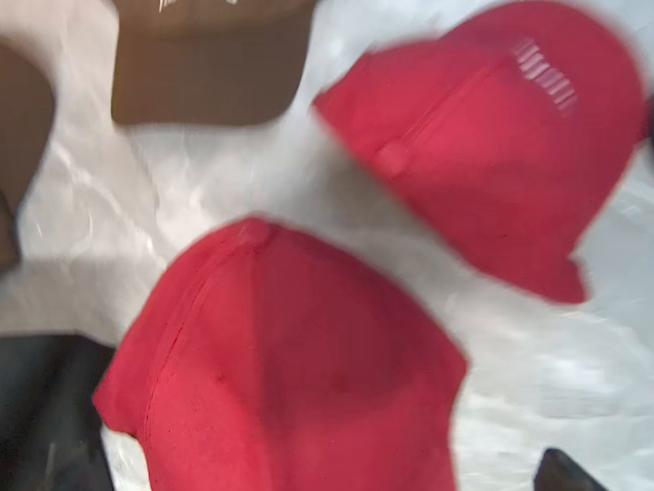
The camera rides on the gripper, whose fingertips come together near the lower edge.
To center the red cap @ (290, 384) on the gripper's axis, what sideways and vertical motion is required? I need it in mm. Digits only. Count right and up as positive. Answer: -11, -58
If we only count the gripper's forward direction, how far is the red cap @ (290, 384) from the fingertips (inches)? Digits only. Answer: 3.2
